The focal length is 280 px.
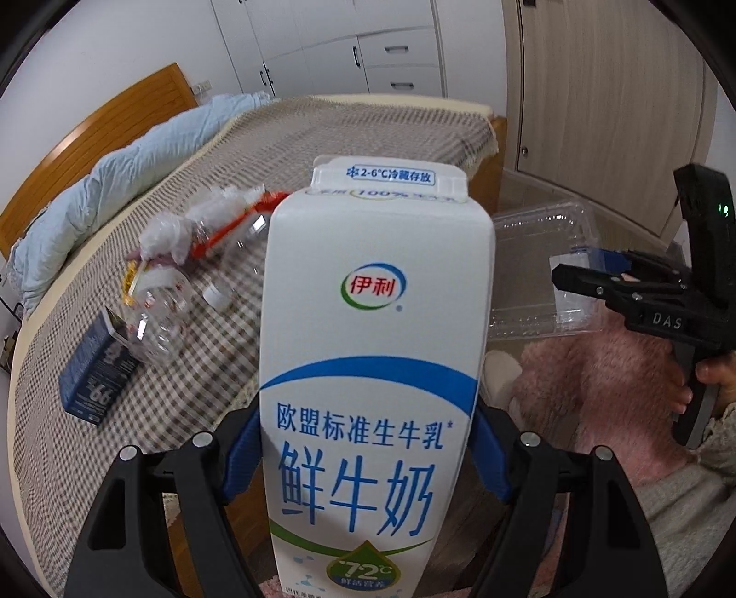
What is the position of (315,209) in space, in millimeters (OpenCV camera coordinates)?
(-15, -31, 82)

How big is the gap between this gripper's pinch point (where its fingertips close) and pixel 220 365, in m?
0.194

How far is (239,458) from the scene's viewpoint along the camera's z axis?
0.071 metres

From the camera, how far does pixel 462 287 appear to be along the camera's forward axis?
0.260 feet

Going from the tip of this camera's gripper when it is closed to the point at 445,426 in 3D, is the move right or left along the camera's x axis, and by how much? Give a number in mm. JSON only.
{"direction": "right", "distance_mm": 25}

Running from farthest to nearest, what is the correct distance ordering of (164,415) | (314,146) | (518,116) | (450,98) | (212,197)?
(450,98)
(518,116)
(314,146)
(212,197)
(164,415)

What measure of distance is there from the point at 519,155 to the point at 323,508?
4.655 ft

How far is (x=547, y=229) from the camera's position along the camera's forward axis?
0.170 m

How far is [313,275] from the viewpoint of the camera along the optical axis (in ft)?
0.274

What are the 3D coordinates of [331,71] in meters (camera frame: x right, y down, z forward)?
(-0.198, -1.367, 1.178)

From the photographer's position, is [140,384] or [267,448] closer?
[267,448]

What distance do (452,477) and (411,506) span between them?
0.018 metres

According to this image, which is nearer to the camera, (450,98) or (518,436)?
(518,436)

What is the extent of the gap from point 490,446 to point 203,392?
26.9 cm

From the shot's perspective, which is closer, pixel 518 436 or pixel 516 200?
pixel 518 436

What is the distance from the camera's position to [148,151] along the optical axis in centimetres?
67.0

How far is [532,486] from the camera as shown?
52 millimetres

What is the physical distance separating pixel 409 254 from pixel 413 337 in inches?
0.95

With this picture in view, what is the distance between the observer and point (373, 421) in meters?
0.083

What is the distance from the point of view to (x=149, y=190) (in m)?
0.737

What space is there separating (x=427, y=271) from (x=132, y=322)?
0.302 meters

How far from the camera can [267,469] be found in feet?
0.284

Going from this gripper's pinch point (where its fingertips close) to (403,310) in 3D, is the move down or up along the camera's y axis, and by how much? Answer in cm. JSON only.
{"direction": "up", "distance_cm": 3.5}

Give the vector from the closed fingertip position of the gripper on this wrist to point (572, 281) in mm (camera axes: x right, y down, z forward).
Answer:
(126, -52, 8)

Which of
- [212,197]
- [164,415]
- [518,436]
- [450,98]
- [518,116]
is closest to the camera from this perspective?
[518,436]

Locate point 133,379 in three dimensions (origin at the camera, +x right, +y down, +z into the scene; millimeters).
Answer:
(-271, 81, 240)

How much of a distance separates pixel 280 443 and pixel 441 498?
0.059 m
